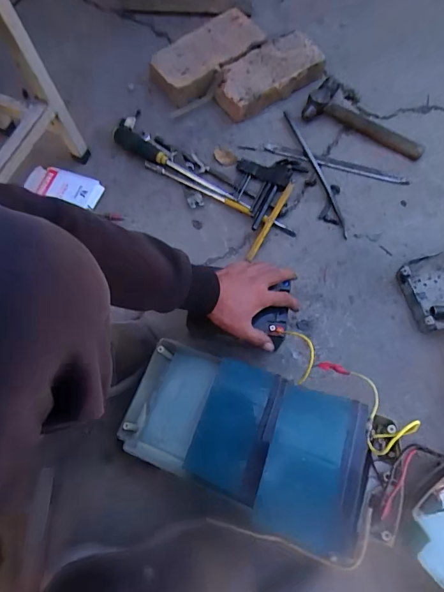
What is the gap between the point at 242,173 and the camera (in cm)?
75.4

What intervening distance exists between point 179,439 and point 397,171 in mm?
638

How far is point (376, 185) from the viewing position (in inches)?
29.67

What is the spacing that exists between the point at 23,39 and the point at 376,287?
26.32 inches

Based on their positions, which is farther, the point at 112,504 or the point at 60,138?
the point at 60,138

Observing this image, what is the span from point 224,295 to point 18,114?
1.843 feet

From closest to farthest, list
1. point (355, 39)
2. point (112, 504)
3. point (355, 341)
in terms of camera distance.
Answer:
1. point (112, 504)
2. point (355, 341)
3. point (355, 39)

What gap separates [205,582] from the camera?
0.486 meters

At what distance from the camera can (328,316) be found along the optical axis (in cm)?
67.3

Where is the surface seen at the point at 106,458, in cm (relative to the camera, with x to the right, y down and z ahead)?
(-17.9, 25.2, 60.2)

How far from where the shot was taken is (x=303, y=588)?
0.557 meters

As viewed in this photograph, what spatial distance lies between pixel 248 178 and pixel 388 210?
0.893ft

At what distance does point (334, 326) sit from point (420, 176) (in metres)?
0.364

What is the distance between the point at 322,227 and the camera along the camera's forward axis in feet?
2.396

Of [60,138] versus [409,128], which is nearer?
[60,138]

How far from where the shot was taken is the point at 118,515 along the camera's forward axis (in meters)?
0.583

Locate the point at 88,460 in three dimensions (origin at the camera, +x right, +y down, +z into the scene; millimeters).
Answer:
(-205, 252, 598)

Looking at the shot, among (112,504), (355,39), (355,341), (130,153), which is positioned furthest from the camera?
(355,39)

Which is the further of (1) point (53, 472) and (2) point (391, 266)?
(2) point (391, 266)

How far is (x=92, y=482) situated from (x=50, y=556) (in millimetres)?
105

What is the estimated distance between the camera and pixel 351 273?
0.700 metres

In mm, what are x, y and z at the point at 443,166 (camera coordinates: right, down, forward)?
(443, -259, 780)

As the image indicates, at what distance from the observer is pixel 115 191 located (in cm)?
77.3
